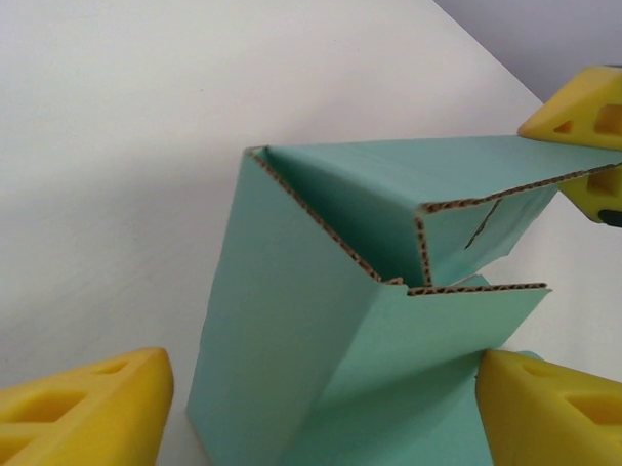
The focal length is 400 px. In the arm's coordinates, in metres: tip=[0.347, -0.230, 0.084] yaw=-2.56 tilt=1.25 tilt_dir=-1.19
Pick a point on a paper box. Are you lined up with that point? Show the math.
Paper box: pixel (308, 313)
Going straight down, the gripper lands at: (332, 369)
Offset right in the picture ≈ -0.018 m
Offset up in the picture ≈ -0.002 m
Picture right, in the arm's axes = (cos(yaw), sin(yaw)) = (cos(-2.56), sin(-2.56)) = (-0.836, -0.549)
Picture up, in the arm's axes = (-sin(yaw), cos(yaw)) = (0.549, -0.836)
Move = offset right * picture right + offset up * picture up = -0.018 * (-0.836, -0.549) + (-0.002) * (0.549, -0.836) = (0.014, 0.012) m
Target = tip + move = (0.347, -0.230) + (0.014, 0.012) = (0.361, -0.218) m
Length of the move = sqrt(0.014^2 + 0.012^2) = 0.018 m
Lined up (within 0.02 m)? 0.018 < 0.02, so yes
